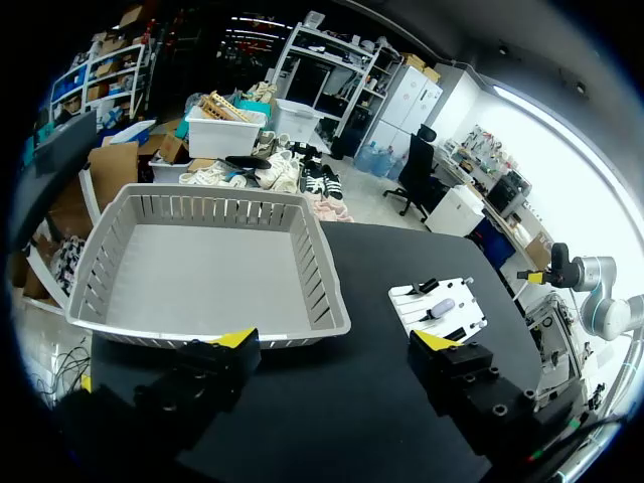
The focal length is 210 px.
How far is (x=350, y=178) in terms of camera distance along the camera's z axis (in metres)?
2.63

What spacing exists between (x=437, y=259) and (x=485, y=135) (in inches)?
143.52

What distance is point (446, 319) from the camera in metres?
0.39

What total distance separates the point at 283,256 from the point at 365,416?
28.2 centimetres

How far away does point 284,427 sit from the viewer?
0.18 meters

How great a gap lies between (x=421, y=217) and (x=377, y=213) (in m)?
0.83

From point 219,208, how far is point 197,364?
310 millimetres

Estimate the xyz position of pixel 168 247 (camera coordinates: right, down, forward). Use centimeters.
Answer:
(-27.3, -1.1, 26.5)

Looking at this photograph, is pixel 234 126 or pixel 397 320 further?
pixel 234 126

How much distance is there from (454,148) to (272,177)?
3620 millimetres

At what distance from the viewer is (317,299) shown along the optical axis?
0.924ft

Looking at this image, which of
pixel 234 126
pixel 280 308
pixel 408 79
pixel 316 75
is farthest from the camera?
pixel 408 79

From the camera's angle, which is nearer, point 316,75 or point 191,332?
point 191,332

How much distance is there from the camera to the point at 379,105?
262.8 cm

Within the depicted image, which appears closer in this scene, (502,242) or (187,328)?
(187,328)

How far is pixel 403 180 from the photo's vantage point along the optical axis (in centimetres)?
246.3

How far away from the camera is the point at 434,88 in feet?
7.93

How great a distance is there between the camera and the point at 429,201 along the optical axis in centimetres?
261.7

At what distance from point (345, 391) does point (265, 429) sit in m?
0.12

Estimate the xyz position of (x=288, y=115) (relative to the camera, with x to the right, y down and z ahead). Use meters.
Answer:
(-0.301, -0.857, 1.091)

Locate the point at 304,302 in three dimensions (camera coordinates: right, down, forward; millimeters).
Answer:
(-49, 73, 311)

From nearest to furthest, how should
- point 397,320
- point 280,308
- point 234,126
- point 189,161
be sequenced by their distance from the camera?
point 280,308 < point 397,320 < point 234,126 < point 189,161

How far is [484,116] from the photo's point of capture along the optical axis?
249.8cm
